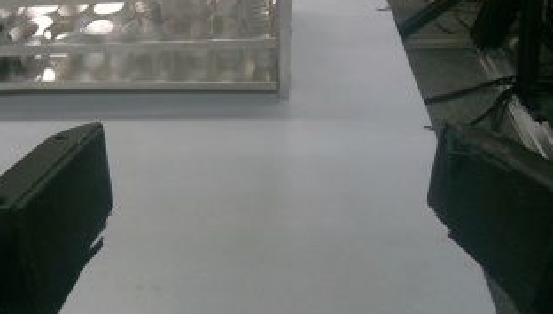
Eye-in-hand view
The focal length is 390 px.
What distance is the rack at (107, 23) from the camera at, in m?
About 0.199 metres.

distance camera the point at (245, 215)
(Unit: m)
The camera is 0.184 metres from the point at (245, 215).

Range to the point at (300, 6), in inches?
Estimated at 12.0 inches.

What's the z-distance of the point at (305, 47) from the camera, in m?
0.269 metres, roughly.

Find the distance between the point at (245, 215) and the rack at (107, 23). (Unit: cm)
roughly 12.7 centimetres

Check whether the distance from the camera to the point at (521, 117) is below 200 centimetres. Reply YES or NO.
YES

